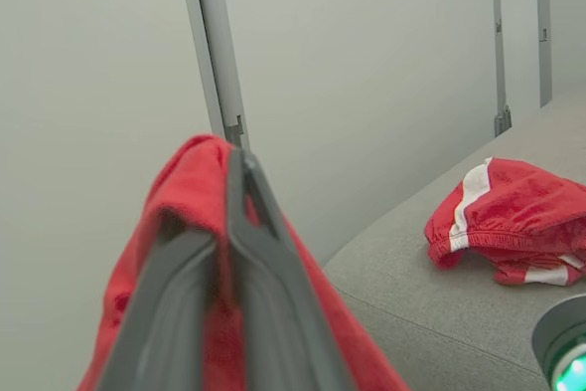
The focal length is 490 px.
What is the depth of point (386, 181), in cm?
117.6
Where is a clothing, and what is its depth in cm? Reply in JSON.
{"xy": [519, 214], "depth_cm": 49.4}
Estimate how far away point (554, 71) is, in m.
1.328
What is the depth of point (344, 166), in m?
1.057
